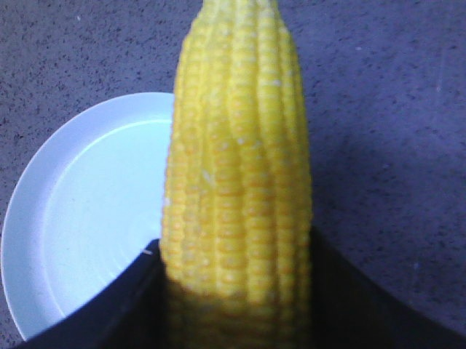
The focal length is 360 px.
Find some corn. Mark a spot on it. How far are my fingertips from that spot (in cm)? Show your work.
Where the fingertips would meet: pixel (239, 264), depth: about 11.7 cm
Corn: pixel (237, 219), depth: about 8.9 cm
Ahead = object depth - fingertip depth = 8.9 - 11.7 = -2.8 cm
Right of the fingertips: about -0.1 cm
Down from the fingertips: about -1.8 cm
Straight-line distance = sqrt(ahead^2 + right^2 + down^2) = sqrt((-2.8)^2 + (-0.1)^2 + (-1.8)^2) = 3.3 cm
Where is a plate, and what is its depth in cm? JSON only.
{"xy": [84, 207], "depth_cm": 24.8}
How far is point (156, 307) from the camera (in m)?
0.096
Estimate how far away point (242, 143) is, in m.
0.094
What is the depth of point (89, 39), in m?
0.288
